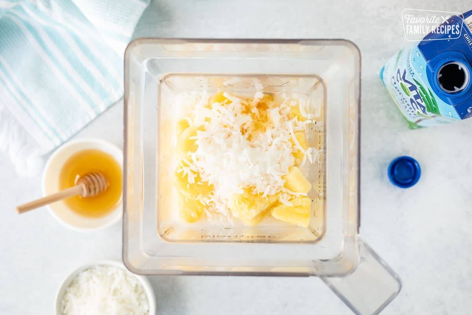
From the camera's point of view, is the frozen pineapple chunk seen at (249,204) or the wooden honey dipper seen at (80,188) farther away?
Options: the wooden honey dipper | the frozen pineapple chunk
the wooden honey dipper
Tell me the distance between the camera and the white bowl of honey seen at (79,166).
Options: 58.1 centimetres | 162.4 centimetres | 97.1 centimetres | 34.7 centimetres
58.1 centimetres
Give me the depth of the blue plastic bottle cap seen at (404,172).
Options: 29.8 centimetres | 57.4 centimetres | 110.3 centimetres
57.4 centimetres
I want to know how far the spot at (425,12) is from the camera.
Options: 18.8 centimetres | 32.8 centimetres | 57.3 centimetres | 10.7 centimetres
57.3 centimetres
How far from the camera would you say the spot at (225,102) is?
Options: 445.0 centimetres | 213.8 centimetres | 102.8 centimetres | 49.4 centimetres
49.4 centimetres
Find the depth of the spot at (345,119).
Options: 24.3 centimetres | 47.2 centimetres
47.2 centimetres
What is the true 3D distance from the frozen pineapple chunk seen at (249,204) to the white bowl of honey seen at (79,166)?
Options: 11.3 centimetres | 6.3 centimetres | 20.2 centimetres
20.2 centimetres
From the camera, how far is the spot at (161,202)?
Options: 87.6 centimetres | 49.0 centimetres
49.0 centimetres
